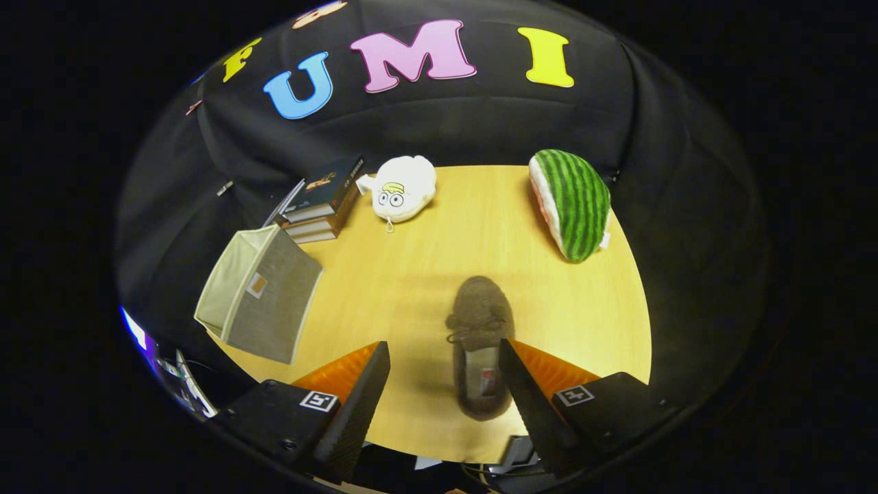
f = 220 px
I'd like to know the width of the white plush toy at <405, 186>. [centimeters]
approx. 15.3 centimeters
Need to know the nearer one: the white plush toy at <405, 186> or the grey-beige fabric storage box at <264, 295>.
the grey-beige fabric storage box
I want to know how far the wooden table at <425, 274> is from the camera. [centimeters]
approx. 41.9 centimeters
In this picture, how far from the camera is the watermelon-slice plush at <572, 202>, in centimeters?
approx. 33.4 centimeters
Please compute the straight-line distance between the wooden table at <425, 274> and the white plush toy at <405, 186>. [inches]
approx. 9.0 inches
